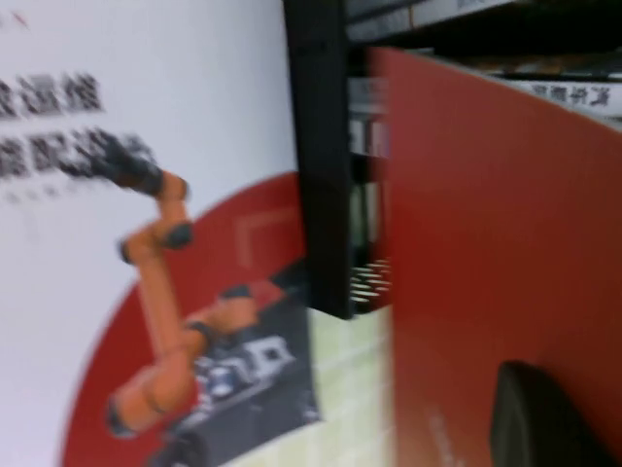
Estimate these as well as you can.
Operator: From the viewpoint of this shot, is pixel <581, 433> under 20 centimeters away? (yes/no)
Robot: yes
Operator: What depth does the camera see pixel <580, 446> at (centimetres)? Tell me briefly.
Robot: Depth: 8.1 centimeters.
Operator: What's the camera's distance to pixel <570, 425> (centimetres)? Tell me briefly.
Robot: Somewhere near 8.6 centimeters.
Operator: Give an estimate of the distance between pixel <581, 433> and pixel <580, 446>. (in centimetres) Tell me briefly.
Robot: Roughly 0.4 centimeters in a straight line.
